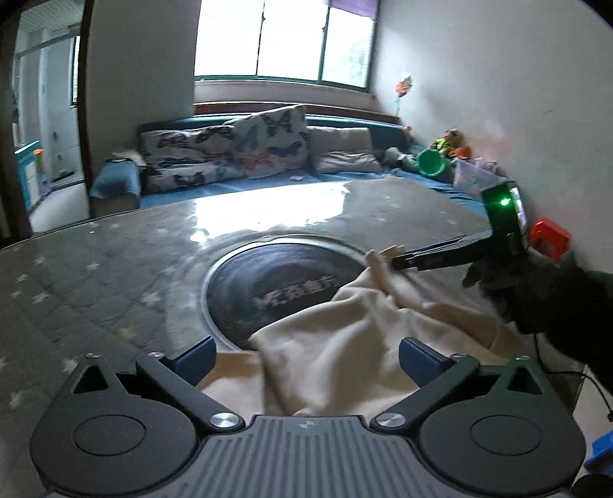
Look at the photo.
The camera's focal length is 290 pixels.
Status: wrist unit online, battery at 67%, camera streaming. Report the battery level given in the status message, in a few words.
67%
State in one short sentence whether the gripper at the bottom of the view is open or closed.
The gripper is open.
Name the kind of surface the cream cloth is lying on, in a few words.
A dark tabletop
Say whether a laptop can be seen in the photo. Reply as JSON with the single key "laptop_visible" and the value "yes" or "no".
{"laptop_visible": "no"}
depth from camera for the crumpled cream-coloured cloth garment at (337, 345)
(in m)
0.24 meters
